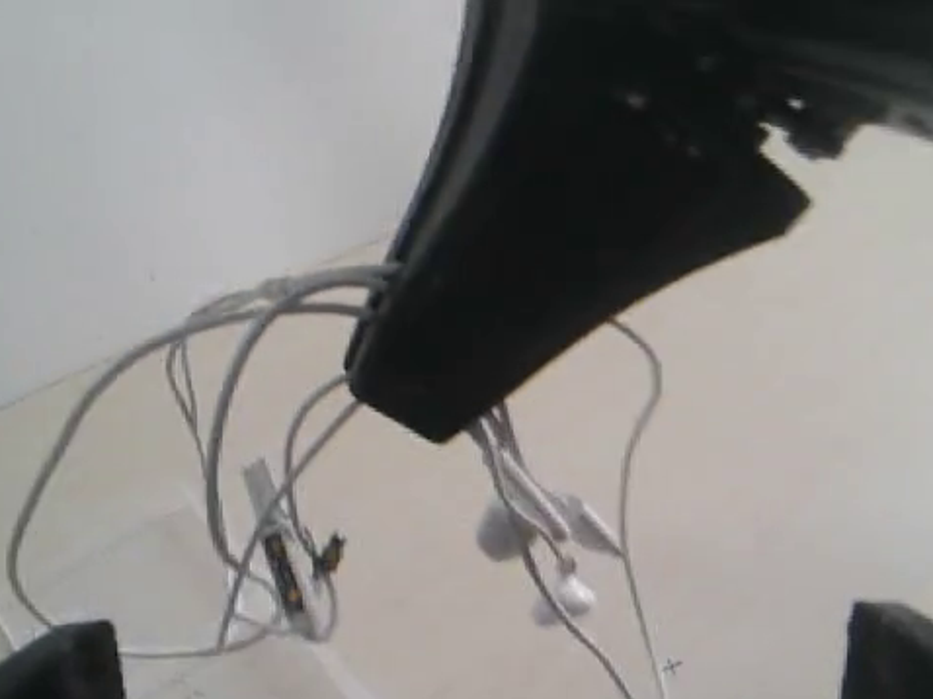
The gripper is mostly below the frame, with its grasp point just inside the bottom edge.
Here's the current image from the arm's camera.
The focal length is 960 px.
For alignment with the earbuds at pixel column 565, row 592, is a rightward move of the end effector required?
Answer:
Yes.
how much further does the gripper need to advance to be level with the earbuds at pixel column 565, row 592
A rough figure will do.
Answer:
The earbuds at pixel column 565, row 592: 0.31 m.
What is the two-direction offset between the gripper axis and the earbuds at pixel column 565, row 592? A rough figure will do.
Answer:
You'd move 0.05 m right and 0.17 m down.
